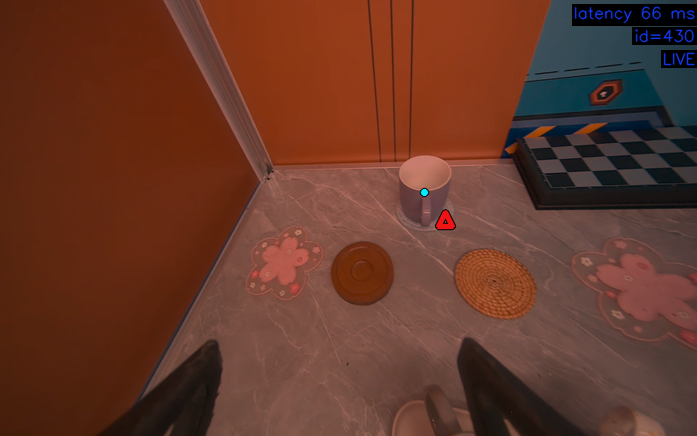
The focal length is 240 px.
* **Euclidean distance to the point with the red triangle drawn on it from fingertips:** 42.1 centimeters.
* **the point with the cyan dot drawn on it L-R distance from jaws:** Right: 14.2 centimeters.
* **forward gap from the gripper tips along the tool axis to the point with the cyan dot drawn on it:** 30.8 centimeters.
